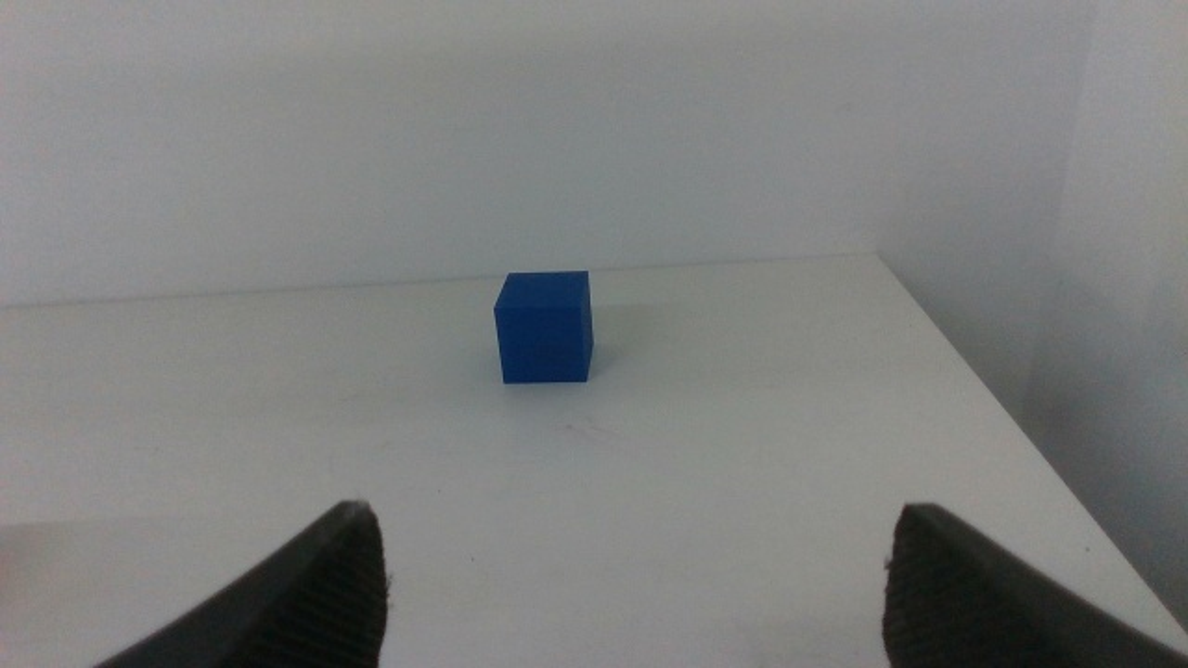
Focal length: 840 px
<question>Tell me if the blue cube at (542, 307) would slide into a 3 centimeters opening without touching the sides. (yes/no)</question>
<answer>no</answer>
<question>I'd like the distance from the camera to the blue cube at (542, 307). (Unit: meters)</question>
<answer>0.467</answer>
